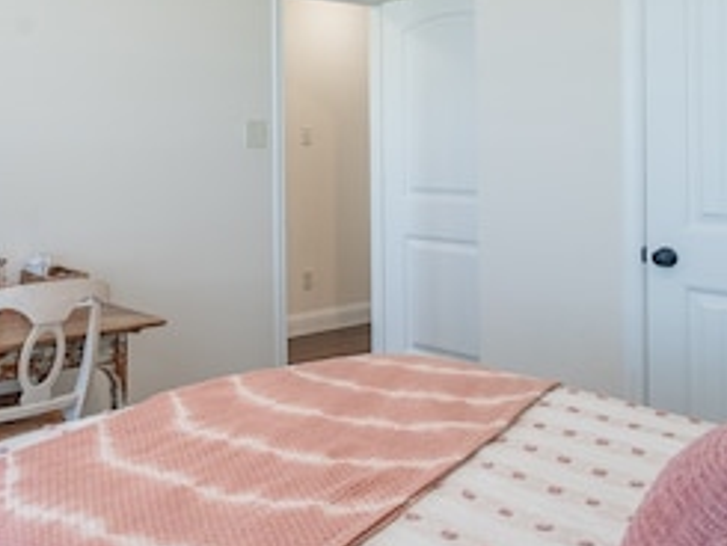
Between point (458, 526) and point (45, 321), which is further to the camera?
point (45, 321)

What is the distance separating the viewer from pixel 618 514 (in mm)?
1491

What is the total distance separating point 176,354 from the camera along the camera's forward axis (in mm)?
3556

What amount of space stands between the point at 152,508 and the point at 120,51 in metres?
2.31

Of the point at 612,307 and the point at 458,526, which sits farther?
the point at 612,307

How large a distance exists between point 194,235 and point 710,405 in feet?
6.18

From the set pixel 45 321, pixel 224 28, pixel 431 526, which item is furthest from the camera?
pixel 224 28

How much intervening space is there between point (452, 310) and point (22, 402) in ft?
7.44

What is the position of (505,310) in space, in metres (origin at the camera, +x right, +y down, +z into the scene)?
(0.49, 0.12, 3.51)

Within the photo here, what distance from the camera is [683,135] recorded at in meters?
3.05

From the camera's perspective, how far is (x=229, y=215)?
12.2 ft

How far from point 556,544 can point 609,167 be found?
2045mm

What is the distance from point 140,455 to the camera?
4.96 ft

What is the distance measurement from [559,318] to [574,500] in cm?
189

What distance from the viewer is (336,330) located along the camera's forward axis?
5837 millimetres

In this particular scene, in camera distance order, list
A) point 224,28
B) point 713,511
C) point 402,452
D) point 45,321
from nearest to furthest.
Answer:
1. point 713,511
2. point 402,452
3. point 45,321
4. point 224,28

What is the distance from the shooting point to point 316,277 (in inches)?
225

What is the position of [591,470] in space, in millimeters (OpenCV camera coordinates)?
(358, 321, 1661)

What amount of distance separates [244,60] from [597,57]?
4.63 feet

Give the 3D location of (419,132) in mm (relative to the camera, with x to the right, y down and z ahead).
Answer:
(244, -692, 4230)

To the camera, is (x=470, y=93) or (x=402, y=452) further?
(x=470, y=93)

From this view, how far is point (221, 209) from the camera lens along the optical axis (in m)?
3.67

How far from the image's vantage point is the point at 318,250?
5.72m
